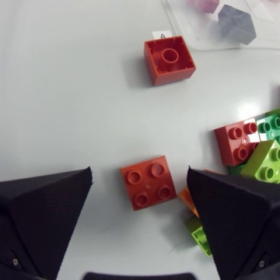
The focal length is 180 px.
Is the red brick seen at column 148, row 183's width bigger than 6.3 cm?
no
